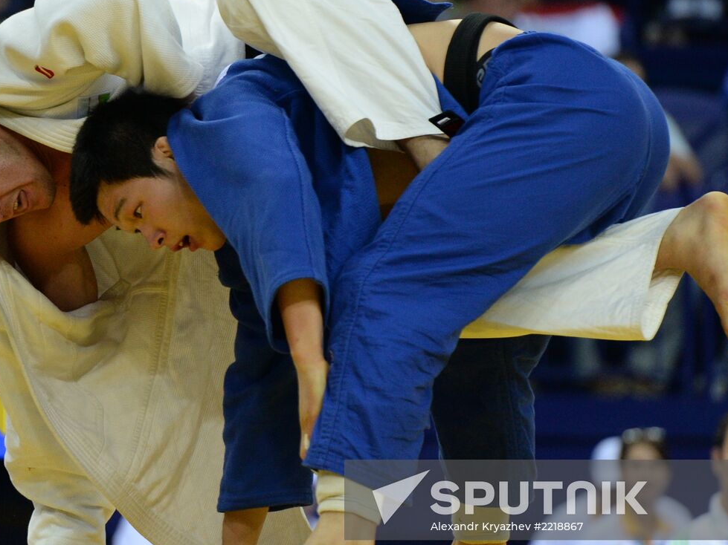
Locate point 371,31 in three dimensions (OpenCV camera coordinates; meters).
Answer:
(0.01, -0.34, 3.77)

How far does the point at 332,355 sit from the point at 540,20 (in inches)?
323

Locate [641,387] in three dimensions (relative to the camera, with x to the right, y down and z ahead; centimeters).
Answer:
(86, 35, 830)

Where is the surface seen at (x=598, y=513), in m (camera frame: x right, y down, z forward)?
(0.59, 0.61, 6.82)

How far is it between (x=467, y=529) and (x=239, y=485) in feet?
1.41

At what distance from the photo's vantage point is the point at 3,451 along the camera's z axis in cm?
623

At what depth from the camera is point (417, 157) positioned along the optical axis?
370cm

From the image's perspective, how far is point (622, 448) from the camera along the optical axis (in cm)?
728

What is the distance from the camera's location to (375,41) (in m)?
3.76

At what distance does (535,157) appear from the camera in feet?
11.8

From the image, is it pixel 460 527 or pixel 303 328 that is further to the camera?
pixel 460 527

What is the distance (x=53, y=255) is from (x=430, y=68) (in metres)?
0.90

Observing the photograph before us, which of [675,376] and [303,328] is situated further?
[675,376]

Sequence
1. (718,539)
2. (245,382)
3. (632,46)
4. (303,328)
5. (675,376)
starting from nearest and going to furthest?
(303,328)
(245,382)
(718,539)
(675,376)
(632,46)

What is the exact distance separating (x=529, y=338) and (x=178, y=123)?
2.72 feet

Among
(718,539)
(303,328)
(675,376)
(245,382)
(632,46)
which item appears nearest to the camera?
(303,328)

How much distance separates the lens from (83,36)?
3.77 meters

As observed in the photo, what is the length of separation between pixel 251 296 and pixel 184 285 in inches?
24.5

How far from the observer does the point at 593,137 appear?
367 cm

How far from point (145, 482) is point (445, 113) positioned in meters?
1.04

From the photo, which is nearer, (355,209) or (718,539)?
(355,209)

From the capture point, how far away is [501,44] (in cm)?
386

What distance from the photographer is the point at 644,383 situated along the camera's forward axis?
8289 millimetres
